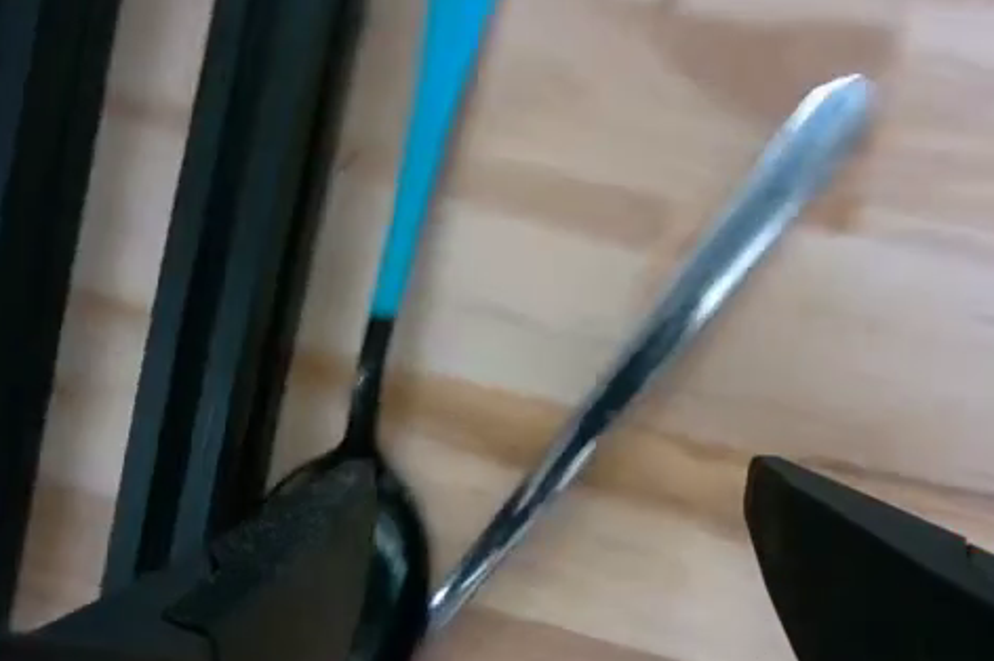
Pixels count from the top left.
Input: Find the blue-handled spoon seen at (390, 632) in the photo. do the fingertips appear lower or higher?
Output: Higher.
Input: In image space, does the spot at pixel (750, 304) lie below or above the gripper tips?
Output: Above.
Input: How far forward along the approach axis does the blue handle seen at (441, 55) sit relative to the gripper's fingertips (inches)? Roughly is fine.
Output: 2 in.
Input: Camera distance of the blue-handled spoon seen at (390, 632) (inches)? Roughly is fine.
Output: 5 in.
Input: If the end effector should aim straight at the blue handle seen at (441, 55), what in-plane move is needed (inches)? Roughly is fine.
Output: Left: 1 in, up: 3 in.
